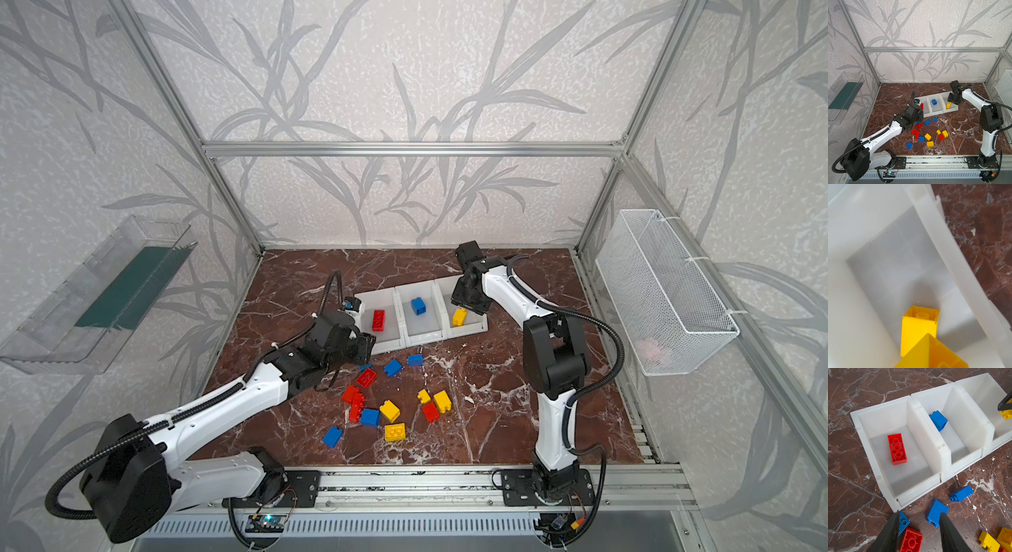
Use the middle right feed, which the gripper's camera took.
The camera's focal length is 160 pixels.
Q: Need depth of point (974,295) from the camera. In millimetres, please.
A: Roughly 83 millimetres
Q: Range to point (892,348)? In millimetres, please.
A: Roughly 172 millimetres
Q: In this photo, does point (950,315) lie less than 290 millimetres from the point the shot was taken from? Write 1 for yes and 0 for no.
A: 1
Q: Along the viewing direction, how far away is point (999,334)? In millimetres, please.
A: Roughly 83 millimetres
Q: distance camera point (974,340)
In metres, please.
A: Roughly 0.162 metres
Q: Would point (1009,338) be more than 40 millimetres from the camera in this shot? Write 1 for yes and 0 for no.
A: 1
